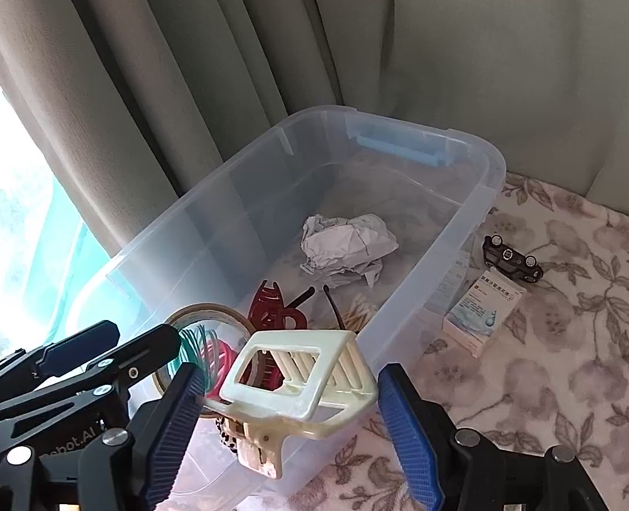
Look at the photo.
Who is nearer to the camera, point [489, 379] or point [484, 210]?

Point [484, 210]

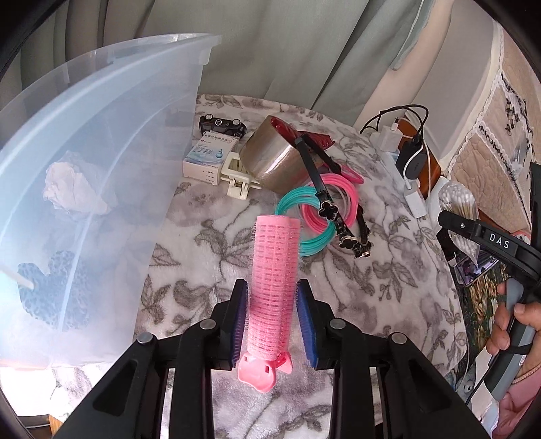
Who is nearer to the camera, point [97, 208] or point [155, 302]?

Point [97, 208]

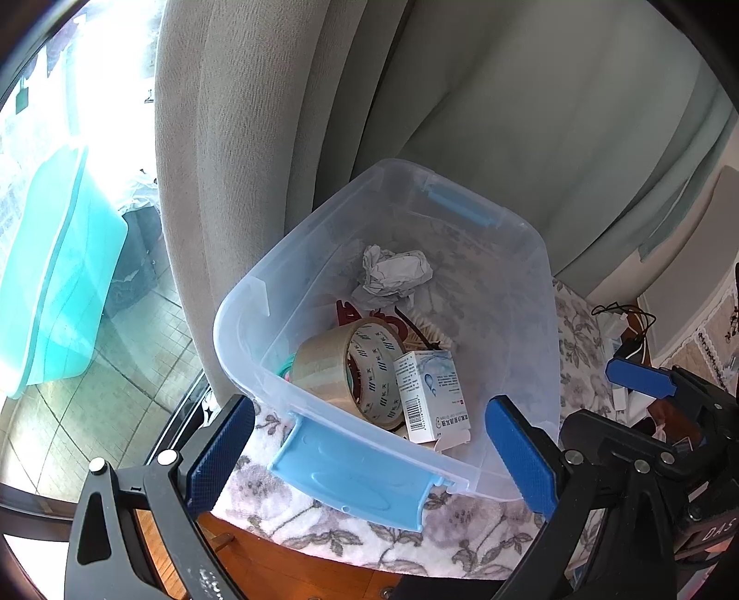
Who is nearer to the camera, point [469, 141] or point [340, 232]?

Point [340, 232]

